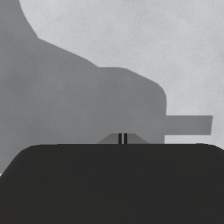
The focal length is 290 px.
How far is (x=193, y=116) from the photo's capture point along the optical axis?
171 mm

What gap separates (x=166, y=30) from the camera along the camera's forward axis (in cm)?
15.4

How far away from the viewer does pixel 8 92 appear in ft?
0.56

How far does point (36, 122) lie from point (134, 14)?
0.09 m

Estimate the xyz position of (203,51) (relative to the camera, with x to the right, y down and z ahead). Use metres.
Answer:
(0.050, -0.034, 0.157)

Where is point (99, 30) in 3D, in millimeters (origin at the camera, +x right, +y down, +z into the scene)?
(-7, -44, 156)

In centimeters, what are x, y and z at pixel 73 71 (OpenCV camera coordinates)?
(-2.2, -2.3, 16.5)

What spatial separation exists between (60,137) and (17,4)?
7.8 cm

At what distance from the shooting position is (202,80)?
163 mm

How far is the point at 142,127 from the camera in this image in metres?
0.17

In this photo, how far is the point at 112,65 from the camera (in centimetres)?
16.3

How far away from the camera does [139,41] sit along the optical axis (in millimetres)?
157

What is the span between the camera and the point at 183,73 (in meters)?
0.16

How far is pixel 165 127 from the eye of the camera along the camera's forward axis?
0.17m
